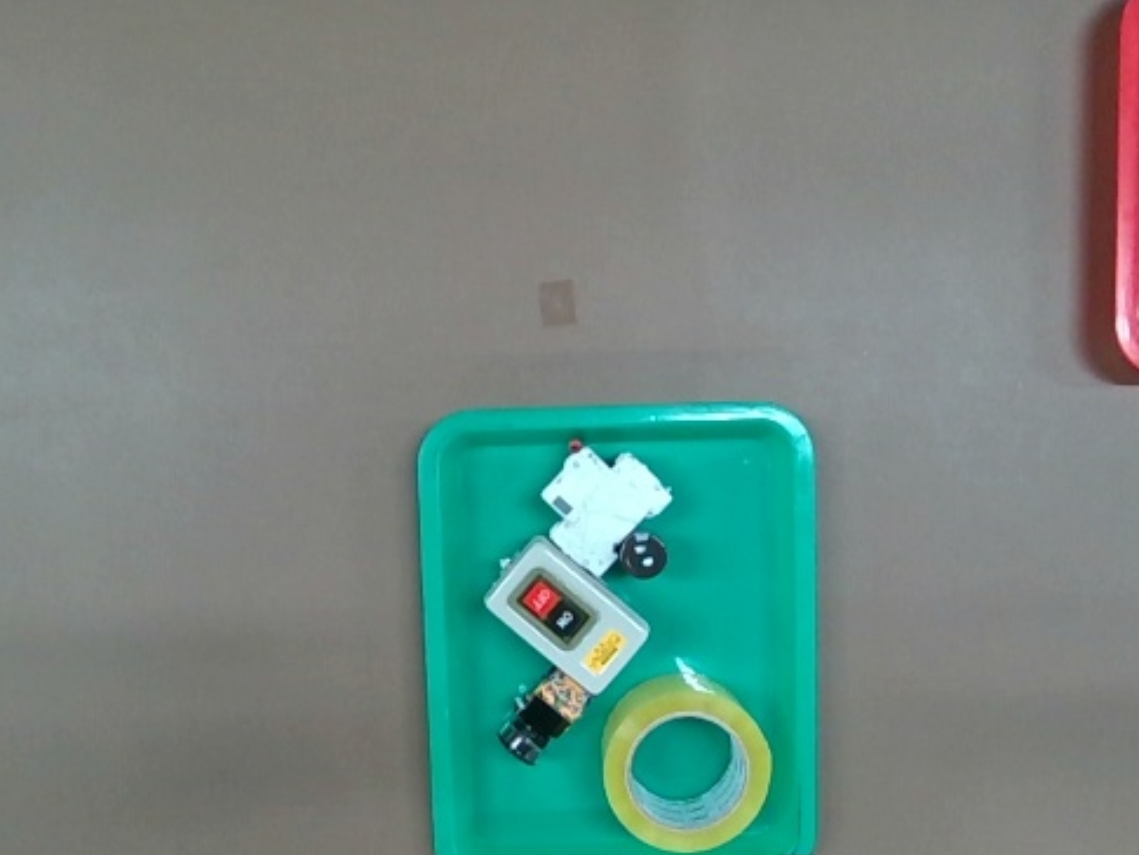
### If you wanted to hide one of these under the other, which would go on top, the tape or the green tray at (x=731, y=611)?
the green tray

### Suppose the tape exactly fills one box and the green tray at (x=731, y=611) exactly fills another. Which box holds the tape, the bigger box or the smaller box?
the smaller box

